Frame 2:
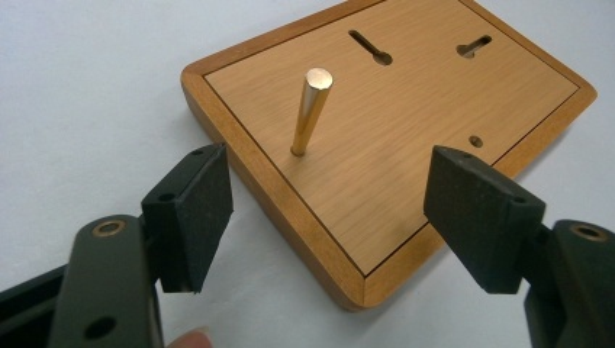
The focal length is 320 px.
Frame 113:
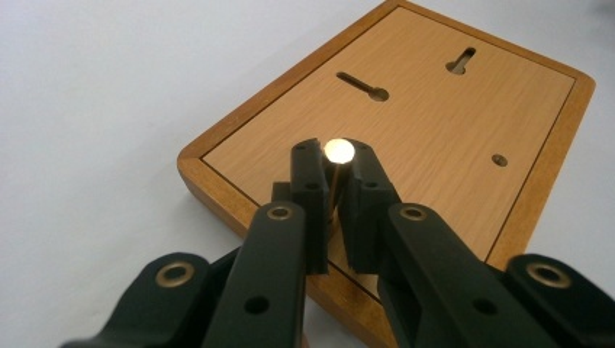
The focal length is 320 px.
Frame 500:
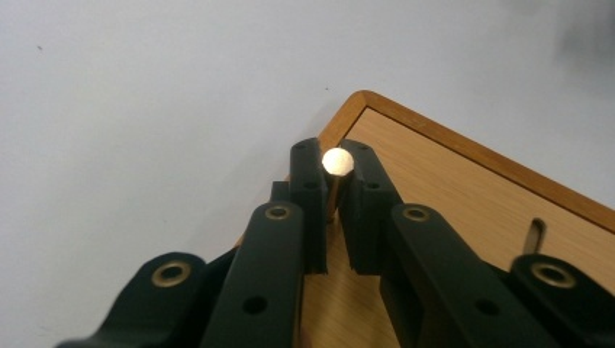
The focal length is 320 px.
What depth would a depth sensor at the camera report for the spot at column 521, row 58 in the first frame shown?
194 mm.
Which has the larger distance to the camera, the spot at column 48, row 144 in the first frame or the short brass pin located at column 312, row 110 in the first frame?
The spot at column 48, row 144 in the first frame.
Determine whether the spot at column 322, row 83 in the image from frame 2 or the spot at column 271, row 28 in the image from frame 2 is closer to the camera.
The spot at column 322, row 83 in the image from frame 2.
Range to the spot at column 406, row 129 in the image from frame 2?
153 mm.
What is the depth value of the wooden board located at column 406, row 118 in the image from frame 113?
146 mm.
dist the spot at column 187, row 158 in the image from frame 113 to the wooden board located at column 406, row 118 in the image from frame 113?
99 mm.
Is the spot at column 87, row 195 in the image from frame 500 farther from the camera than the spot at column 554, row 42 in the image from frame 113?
No.
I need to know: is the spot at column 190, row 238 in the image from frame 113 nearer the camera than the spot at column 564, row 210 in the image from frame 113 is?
Yes.
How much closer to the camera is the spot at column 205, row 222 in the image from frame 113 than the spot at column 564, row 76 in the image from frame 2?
57 mm.
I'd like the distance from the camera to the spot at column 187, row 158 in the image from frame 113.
130 mm.
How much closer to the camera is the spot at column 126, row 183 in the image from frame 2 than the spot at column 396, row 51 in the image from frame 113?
45 mm.
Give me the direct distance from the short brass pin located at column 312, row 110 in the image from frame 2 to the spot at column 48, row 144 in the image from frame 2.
112 mm.
